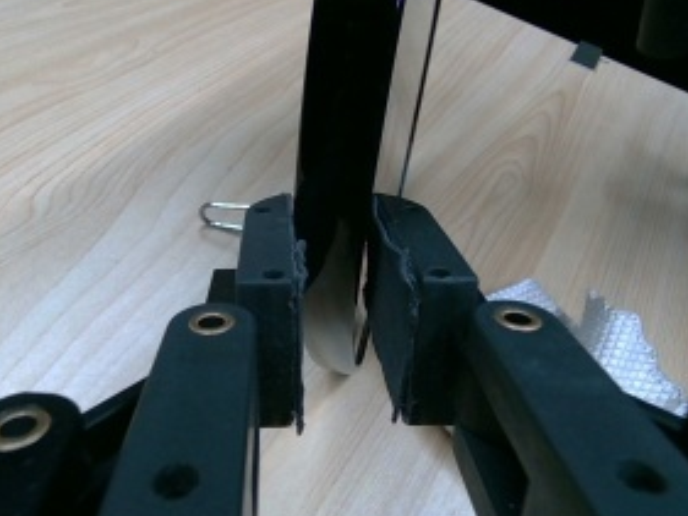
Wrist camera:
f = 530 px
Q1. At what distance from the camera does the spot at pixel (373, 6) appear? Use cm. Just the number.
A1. 8.5

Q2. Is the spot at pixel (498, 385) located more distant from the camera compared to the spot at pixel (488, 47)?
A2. Nope.

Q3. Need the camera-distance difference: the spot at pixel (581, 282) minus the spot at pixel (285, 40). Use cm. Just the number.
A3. -9.0

